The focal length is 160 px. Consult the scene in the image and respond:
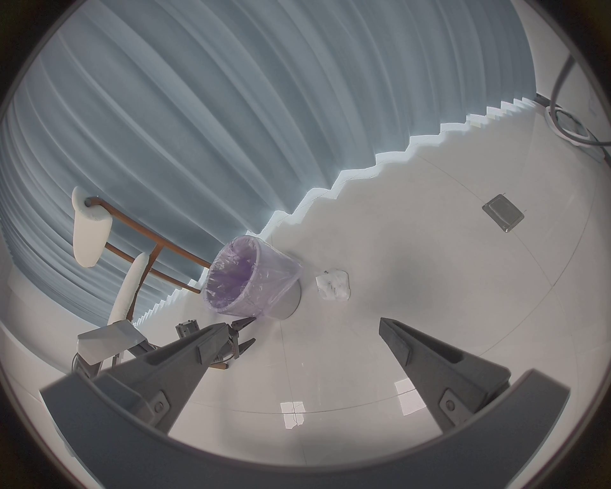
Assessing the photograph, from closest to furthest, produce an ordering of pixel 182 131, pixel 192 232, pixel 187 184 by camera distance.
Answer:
pixel 182 131, pixel 187 184, pixel 192 232

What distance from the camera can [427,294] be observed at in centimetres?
35.2

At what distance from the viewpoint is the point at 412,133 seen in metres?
0.628

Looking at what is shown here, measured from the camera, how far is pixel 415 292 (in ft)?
1.219

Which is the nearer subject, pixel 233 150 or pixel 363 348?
pixel 363 348

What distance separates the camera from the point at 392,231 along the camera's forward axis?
498 millimetres

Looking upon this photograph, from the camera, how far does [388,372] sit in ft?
0.994

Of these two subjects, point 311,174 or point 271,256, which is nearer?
point 271,256

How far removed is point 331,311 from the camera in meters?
0.466

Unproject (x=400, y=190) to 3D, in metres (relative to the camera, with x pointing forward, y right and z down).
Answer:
(0.561, 0.365, -0.206)

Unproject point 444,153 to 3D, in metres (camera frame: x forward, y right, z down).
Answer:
(0.531, 0.610, -0.401)

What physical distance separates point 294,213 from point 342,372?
2.286 feet

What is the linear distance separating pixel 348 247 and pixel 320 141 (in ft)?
1.451

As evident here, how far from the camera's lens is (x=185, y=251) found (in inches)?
24.62

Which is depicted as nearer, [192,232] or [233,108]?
[233,108]

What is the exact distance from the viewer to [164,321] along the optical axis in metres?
0.987

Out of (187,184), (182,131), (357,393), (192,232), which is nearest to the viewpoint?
(357,393)

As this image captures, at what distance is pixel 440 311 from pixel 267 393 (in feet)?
1.809

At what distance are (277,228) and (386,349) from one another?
27.23 inches

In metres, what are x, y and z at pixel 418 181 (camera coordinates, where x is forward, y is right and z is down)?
(0.536, 0.439, -0.244)

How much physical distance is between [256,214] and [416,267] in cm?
70.4

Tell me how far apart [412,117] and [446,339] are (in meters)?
0.863

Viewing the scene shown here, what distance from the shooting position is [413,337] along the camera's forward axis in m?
0.064
